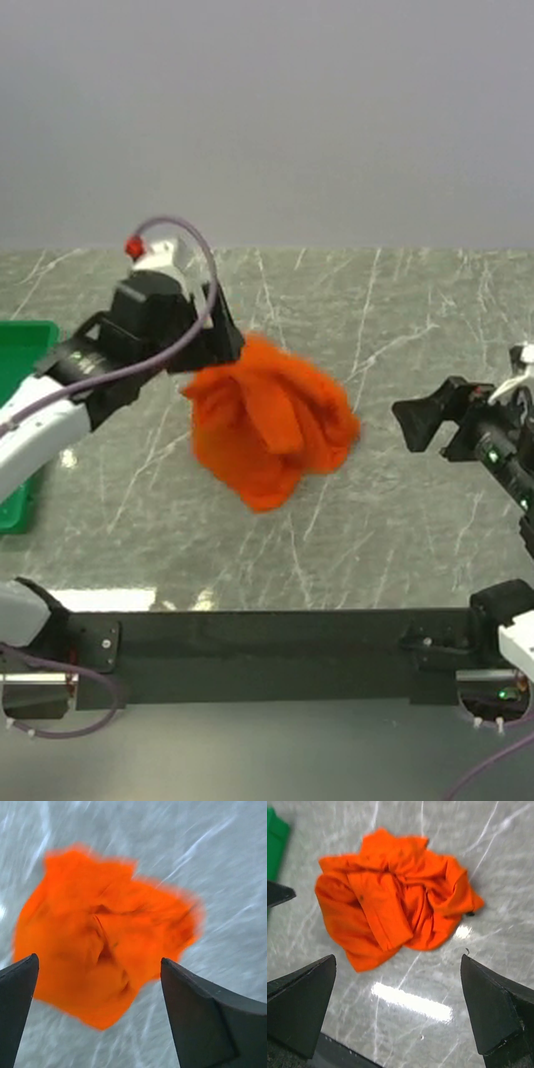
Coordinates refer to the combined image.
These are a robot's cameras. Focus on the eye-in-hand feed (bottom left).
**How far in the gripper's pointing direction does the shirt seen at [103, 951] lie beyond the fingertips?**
~10.9 centimetres.

